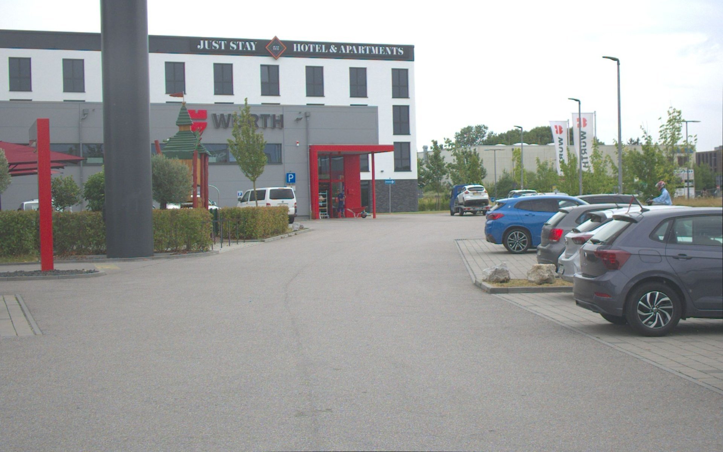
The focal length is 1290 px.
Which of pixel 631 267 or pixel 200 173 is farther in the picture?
pixel 200 173

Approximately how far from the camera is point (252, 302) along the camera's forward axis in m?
20.4

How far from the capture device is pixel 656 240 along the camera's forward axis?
14660 millimetres

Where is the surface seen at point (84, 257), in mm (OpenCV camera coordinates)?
(-6854, 886, 32202)

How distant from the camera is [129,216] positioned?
33265 millimetres

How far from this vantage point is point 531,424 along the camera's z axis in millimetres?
9035

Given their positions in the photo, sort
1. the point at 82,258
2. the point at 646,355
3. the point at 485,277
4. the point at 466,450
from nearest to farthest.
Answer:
1. the point at 466,450
2. the point at 646,355
3. the point at 485,277
4. the point at 82,258

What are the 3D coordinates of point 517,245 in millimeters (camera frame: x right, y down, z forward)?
(4200, 639, 34247)

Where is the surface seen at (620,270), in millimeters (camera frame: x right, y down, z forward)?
(2962, 552, 14633)

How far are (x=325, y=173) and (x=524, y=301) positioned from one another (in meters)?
56.5

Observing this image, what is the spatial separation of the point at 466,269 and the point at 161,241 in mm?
9218

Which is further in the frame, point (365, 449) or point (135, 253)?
point (135, 253)

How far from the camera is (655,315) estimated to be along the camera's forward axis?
47.7ft

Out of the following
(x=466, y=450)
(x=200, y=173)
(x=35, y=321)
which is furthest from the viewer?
(x=200, y=173)

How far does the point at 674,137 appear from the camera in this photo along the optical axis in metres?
59.7

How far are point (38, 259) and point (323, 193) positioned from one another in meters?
44.7

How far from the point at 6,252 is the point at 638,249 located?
21.7 m

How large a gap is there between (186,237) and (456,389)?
24917 millimetres

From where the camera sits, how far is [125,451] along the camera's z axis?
26.5 ft

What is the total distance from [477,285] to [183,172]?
20038mm

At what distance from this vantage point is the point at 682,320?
14558 mm

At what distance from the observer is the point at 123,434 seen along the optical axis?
8676mm

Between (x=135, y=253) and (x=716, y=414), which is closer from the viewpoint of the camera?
(x=716, y=414)
